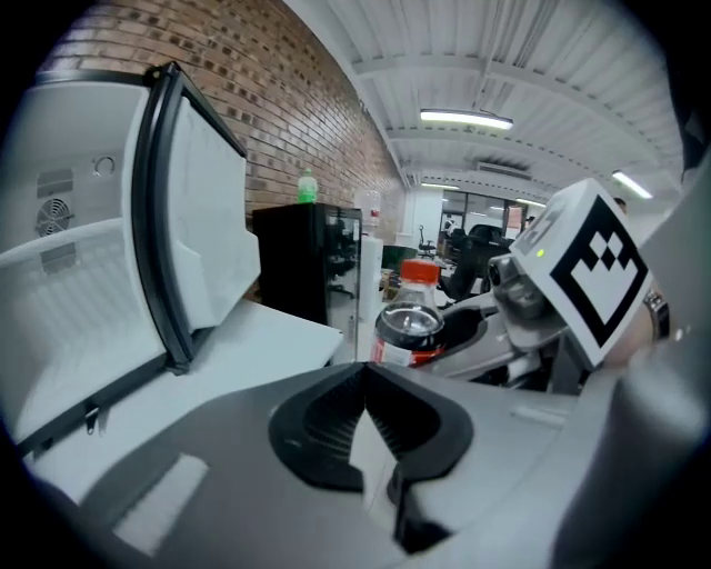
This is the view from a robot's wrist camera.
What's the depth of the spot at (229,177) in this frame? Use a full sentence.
The distance from the camera to the spot at (229,177) comes out to 0.340 metres.
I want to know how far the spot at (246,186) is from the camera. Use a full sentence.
The distance from the camera to the spot at (246,186) is 0.621 metres.
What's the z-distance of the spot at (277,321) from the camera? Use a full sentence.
From the lens, the spot at (277,321) is about 0.390 metres away.
